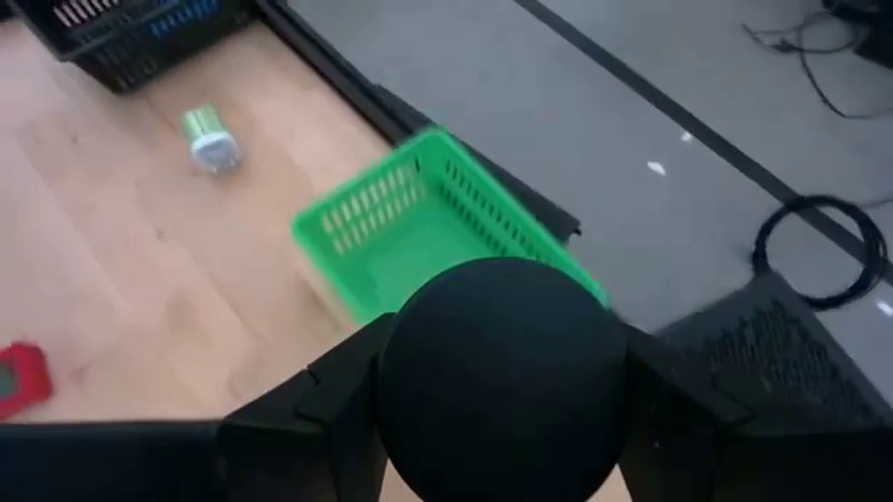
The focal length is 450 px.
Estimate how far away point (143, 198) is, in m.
0.312
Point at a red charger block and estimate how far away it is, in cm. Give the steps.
Pixel: (25, 388)
Edges: (25, 343), (25, 407)
Apparent span = 407 − 343 = 64 px
True span ≈ 3.8 cm
Distance from the camera = focal length × true span ÷ apparent span = 450 × 3.8 ÷ 64 = 26.7 cm
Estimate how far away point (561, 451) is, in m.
0.076
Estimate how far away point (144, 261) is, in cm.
29.4
